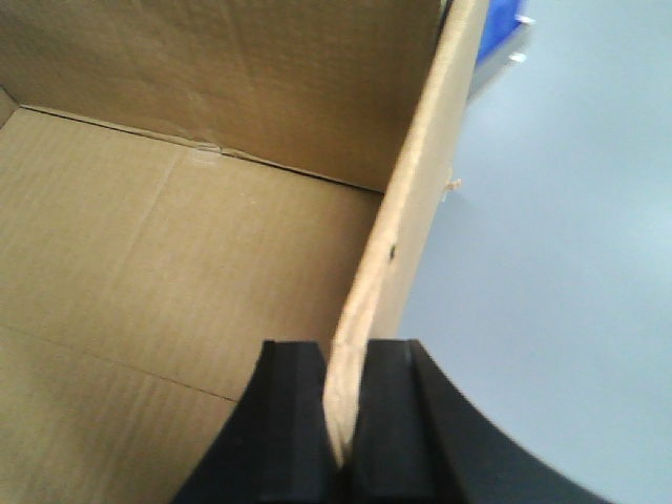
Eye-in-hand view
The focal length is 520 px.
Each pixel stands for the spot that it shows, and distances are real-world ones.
- What's the straight distance from the spot at pixel (185, 222) over to the spot at pixel (56, 462)? A rough figure will do. Tell me briefly.
- It's about 15 cm.
- Which one's nearer, the spot at pixel (56, 462) or the spot at pixel (185, 222)? Tell me briefly.
- That's the spot at pixel (56, 462).
- what is distance of the spot at pixel (381, 340) to the camera
A rough figure will do. Tell me briefly.
- Roughly 11 cm from the viewpoint.
